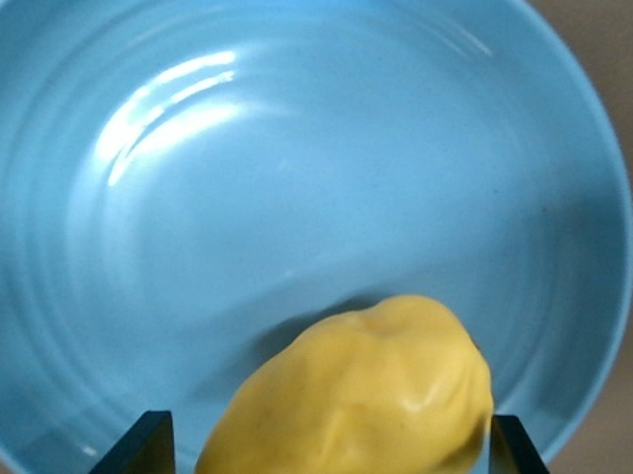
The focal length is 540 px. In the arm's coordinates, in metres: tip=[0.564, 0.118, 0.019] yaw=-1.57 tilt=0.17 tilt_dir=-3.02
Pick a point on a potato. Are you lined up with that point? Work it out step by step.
Potato: pixel (347, 428)
Spot straight below the gripper: (336, 425)
Gap right in the image ≈ 0.004 m
Gap up in the image ≈ 0.019 m
Image right, in the arm's axes = (cos(yaw), sin(yaw)) = (cos(-1.57), sin(-1.57)) = (0.001, -1.000)
Image up, in the arm's axes = (-sin(yaw), cos(yaw)) = (1.000, 0.001)
Move = gap right × image right + gap up × image up = 0.004 × (0.001, -1.000) + 0.019 × (1.000, 0.001) = (0.019, -0.004) m
Target = tip + move = (0.564, 0.118) + (0.019, -0.004) = (0.583, 0.114) m
Length of the move = √(0.019² + (-0.004)²) = 0.019 m
Lined up (within 0.02 m)? 0.019 < 0.02, so yes
